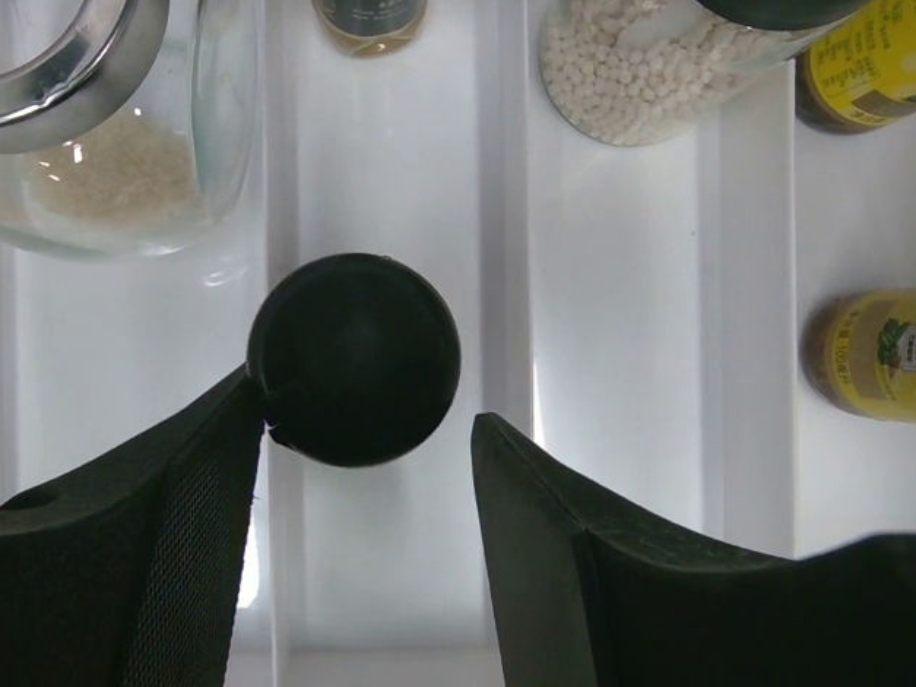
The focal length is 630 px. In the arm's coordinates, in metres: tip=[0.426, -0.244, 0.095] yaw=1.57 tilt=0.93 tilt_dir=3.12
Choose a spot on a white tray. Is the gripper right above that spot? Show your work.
White tray: at (631, 266)
Where the gripper would land: (367, 420)
Offset right in the image ≈ 0.095 m
Offset up in the image ≈ 0.051 m
Image right, in the arm's axes = (cos(yaw), sin(yaw)) = (cos(1.57), sin(1.57)) = (0.001, 1.000)
Image up, in the arm's axes = (-sin(yaw), cos(yaw)) = (-1.000, 0.001)
Move = offset right · image right + offset up · image up = 0.095 · (0.001, 1.000) + 0.051 · (-1.000, 0.001) = (-0.051, 0.095) m
Goal = tip + move = (0.426, -0.244) + (-0.051, 0.095) = (0.375, -0.149) m
Length of the move = √((-0.051)² + 0.095²) = 0.108 m
Lined up (within 0.02 m)? 0.108 ≥ 0.02, so no
